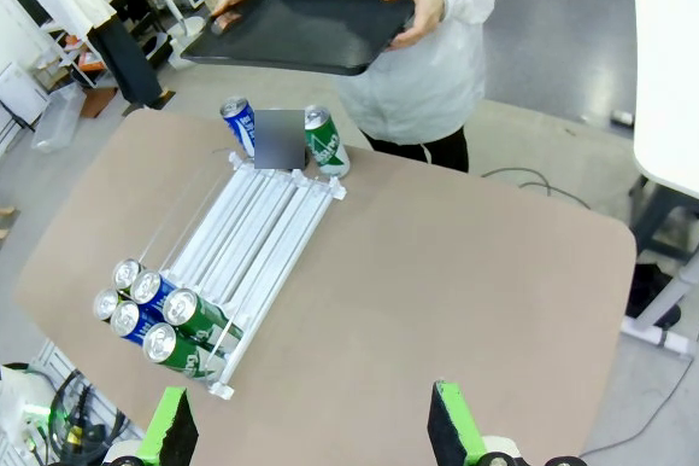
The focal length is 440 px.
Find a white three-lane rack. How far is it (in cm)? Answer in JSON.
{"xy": [236, 256], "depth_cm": 71.6}
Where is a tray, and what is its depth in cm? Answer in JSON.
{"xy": [329, 27], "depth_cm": 62.8}
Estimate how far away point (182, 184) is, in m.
0.856
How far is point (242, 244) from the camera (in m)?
0.725
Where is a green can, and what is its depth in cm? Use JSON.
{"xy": [324, 141], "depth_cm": 65.5}
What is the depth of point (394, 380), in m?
0.553
